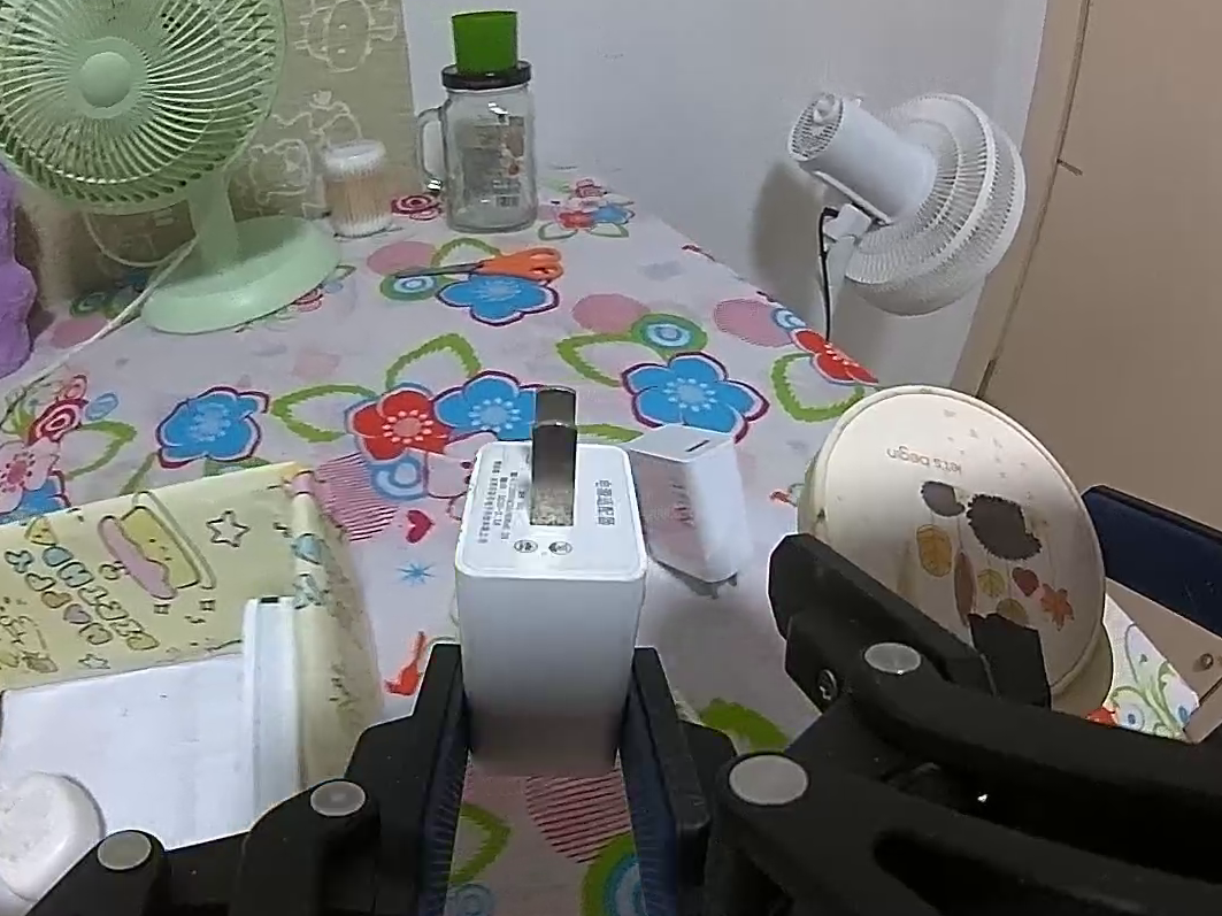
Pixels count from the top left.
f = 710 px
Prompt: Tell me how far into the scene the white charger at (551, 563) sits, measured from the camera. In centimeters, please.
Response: 8.9

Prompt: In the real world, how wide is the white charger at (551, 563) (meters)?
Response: 0.024

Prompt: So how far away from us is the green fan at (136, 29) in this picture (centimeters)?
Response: 29.3

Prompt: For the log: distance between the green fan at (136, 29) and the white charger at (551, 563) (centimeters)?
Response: 40.8

